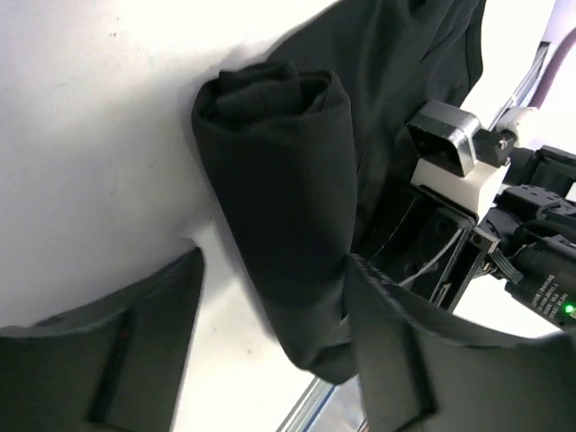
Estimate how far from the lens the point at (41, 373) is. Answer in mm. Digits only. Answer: 54
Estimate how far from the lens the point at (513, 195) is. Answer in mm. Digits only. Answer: 323
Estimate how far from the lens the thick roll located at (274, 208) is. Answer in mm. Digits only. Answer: 131
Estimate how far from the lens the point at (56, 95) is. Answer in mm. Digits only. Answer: 88
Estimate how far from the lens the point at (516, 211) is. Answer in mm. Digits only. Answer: 318
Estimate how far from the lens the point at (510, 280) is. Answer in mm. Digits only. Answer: 269
